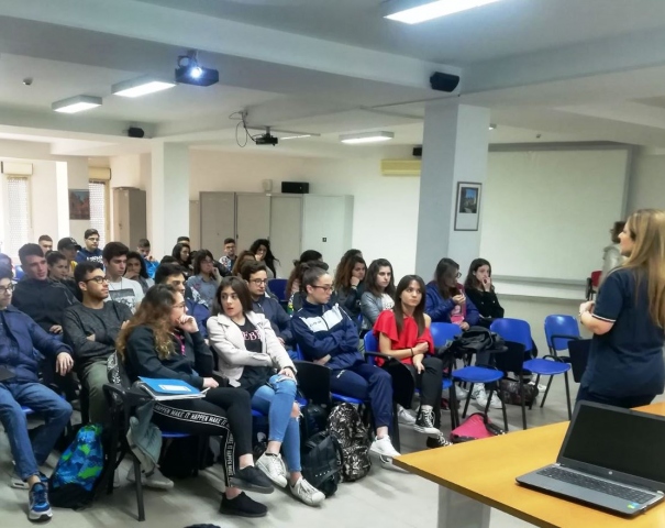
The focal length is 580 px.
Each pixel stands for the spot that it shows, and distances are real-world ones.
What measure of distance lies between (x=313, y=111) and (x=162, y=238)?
4.02m

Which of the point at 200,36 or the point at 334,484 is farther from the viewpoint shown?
the point at 200,36

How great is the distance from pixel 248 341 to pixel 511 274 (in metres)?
7.15

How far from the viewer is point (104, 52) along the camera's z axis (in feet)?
12.6

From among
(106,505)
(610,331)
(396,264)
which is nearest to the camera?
(610,331)

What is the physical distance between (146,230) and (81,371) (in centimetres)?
988

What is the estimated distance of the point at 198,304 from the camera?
174 inches

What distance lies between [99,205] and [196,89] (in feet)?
30.6

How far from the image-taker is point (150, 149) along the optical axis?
10602mm

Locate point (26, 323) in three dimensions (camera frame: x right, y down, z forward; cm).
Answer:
(-180, 35, 340)

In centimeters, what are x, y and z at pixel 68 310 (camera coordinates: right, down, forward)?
(-162, 29, 354)

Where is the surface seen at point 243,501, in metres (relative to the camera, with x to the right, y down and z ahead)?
(-0.45, 1.21, 2.93)

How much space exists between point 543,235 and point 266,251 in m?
4.81

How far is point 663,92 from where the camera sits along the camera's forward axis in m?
4.86

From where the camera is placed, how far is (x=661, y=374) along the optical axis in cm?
242

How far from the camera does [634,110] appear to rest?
645 centimetres

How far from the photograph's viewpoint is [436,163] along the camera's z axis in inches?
215

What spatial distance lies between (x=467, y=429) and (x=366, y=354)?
0.83 metres

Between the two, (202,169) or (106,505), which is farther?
(202,169)

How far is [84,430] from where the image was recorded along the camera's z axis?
2959 mm

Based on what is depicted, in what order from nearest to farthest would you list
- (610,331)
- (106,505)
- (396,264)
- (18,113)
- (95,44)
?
(610,331) → (106,505) → (95,44) → (18,113) → (396,264)

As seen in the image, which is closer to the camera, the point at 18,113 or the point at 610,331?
the point at 610,331

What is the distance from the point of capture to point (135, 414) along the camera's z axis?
2.87 meters
